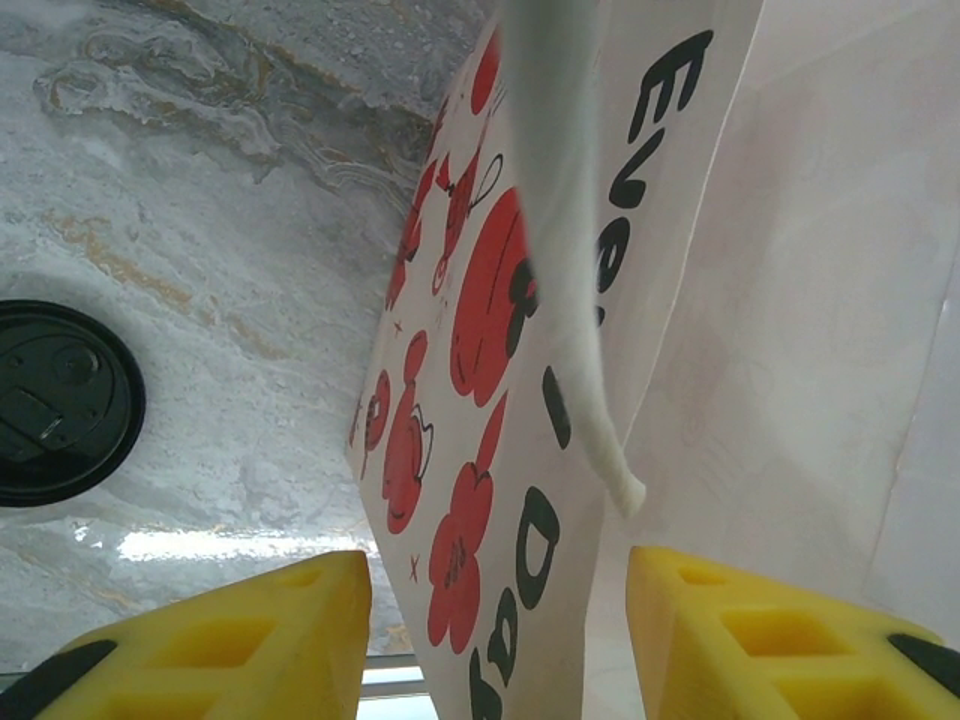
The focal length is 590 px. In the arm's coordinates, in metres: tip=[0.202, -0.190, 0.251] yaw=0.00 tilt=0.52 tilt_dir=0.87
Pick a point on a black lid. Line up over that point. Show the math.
Black lid: pixel (71, 381)
Spot straight below the gripper: (495, 582)
Offset right in the image ≈ -0.123 m
Offset up in the image ≈ 0.016 m
Image right, in the arm's axes = (cos(yaw), sin(yaw)) = (cos(0.00), sin(0.00)) = (1.000, 0.000)
Image up, in the arm's axes = (-sin(yaw), cos(yaw)) = (0.000, 1.000)
Move = offset right × image right + offset up × image up = -0.123 × (1.000, 0.000) + 0.016 × (0.000, 1.000) = (-0.123, 0.016) m
Target = tip + move = (0.202, -0.190) + (-0.123, 0.016) = (0.079, -0.174) m
Distance to move = √((-0.123)² + 0.016²) = 0.124 m
Lined up already (within 0.02 m)? 0.124 ≥ 0.02, so no
